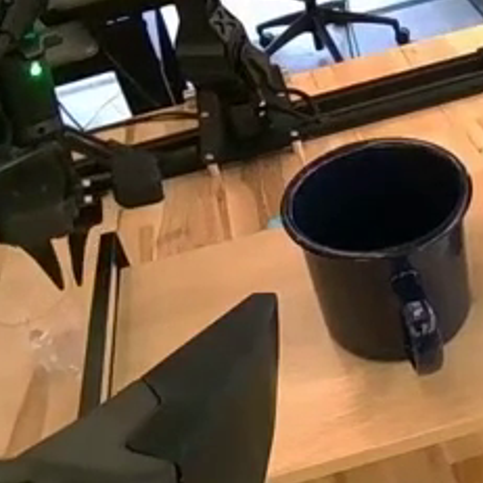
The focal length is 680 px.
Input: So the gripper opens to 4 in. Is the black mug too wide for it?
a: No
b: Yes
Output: a: No
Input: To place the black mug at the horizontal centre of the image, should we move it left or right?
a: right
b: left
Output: b: left
